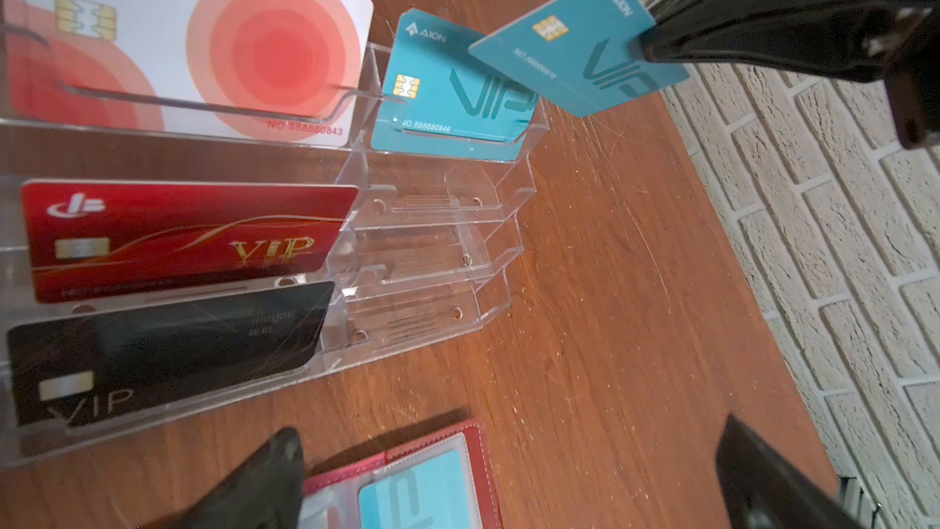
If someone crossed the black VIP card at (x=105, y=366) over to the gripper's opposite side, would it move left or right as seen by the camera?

Right.

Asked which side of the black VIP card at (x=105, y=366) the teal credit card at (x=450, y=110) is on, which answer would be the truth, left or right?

Right.

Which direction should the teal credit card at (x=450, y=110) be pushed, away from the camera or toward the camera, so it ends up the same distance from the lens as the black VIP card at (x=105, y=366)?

Toward the camera.

